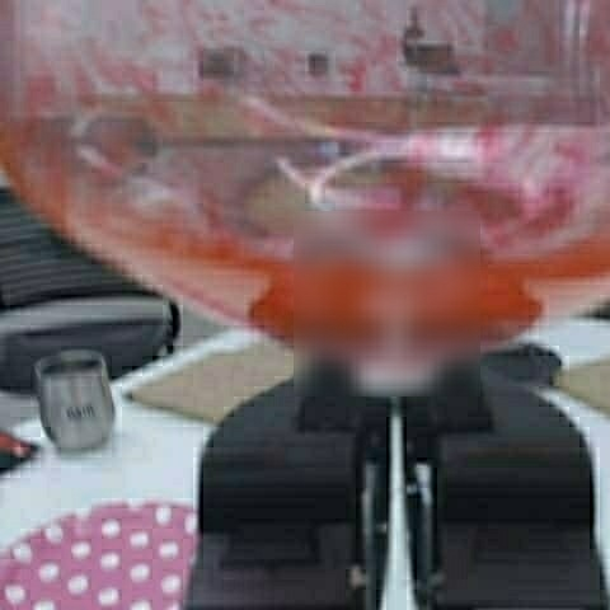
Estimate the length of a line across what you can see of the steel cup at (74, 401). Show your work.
Actual span ≈ 8.1 cm
Edge pixels: (39, 408), (111, 394)
Apparent span = √((111 − 39)² + (408 − 394)²) = 73 px
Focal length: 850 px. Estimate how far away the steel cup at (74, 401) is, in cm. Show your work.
Distance from the camera = focal length × actual span / apparent span = 850 × 8.1 / 73 = 94.3 cm
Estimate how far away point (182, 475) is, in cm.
93.7
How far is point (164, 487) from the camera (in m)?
0.914
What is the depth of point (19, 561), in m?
0.783
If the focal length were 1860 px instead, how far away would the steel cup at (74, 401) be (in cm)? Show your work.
Distance from the camera = focal length × actual span / apparent span = 1860 × 8.1 / 73 = 206.4 cm
